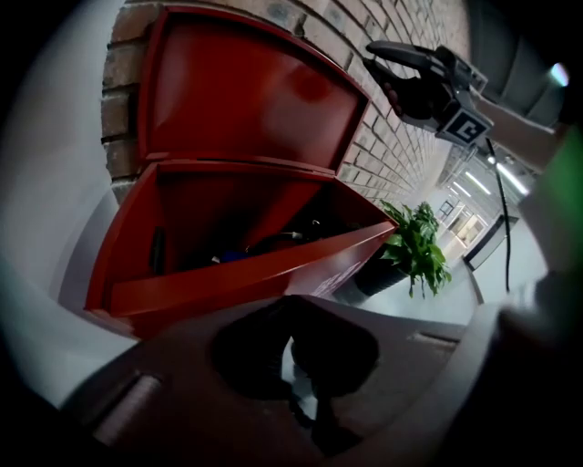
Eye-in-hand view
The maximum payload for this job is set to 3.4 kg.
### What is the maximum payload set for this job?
3.4 kg

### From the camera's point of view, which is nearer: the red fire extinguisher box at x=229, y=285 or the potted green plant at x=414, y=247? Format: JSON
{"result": "red fire extinguisher box"}

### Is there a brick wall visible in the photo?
Yes, a brick wall is visible.

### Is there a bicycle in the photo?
No, no bicycle is visible.

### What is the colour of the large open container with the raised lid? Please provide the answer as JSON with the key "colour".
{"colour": "red"}

